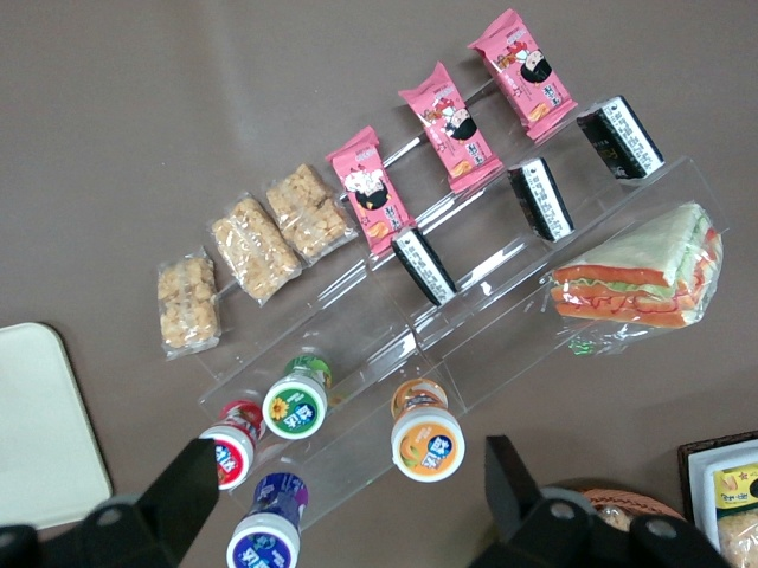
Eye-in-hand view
1. Relative to the point where the closed fingertips meet, find the position of the sandwich along the camera axes x right, y down, z forward. Give the answer in centimeters.
(18.9, -6.0, 14.6)
2. Give the blue-lidded canister's location relative to the fingertip point as (x, y, z) in centimeters; axes follow the camera with x right, y down, z forward.
(-8.3, 14.6, 19.6)
